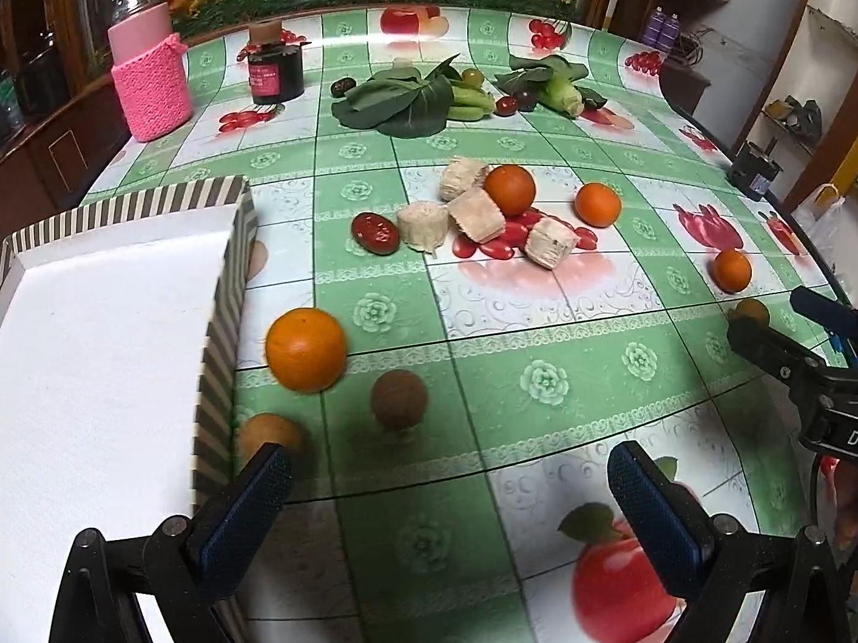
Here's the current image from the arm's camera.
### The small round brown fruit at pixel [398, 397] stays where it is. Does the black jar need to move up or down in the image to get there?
Down.

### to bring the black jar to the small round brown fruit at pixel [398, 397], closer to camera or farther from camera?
Closer.

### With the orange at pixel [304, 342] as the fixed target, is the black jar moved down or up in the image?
Down.

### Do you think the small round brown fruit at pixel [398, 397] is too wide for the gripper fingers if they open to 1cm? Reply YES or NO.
YES.

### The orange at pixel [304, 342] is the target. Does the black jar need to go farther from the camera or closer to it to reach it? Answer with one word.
Closer.

